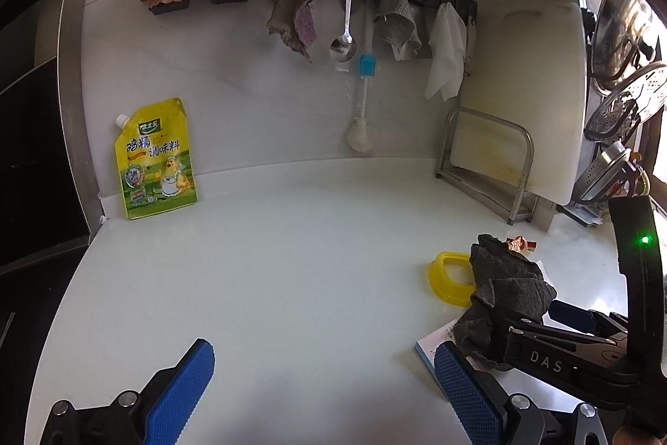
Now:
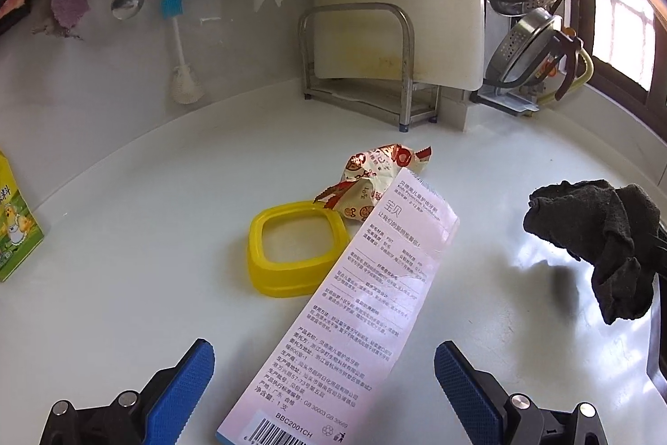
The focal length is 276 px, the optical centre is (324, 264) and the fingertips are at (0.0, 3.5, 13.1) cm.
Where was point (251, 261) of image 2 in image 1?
[440, 277]
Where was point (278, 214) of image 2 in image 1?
[451, 257]
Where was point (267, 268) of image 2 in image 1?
[452, 283]
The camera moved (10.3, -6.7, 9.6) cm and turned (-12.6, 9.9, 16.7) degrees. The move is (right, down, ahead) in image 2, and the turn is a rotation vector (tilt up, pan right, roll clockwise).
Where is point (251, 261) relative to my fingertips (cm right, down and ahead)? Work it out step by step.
Same point in image 1: (440, 277)
Lens distortion: too large to triangulate
Depth ≈ 16.0 cm
Right of the camera = (x - centre x) · depth / focal length = (251 - 324) · 16.0 / 276 = -4.2 cm
Down from the camera = (y - centre y) · depth / focal length = (261 - 264) · 16.0 / 276 = -0.2 cm
Offset = (right, down, depth) - fingertips = (-4.2, -0.2, 16.0) - (0.0, 3.5, 13.1) = (-4.2, -3.7, 2.9) cm
Between the fingers? no
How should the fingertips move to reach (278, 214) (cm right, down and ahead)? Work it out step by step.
Same point in image 1: (451, 257)
Lens distortion: too large to triangulate
Depth ≈ 18.7 cm
Right of the camera = (x - centre x) · depth / focal length = (278 - 324) · 18.7 / 276 = -3.1 cm
Down from the camera = (y - centre y) · depth / focal length = (214 - 264) · 18.7 / 276 = -3.4 cm
Offset = (right, down, depth) - fingertips = (-3.1, -3.4, 18.7) - (0.0, 3.5, 13.1) = (-3.1, -6.9, 5.6) cm
Between the fingers? no
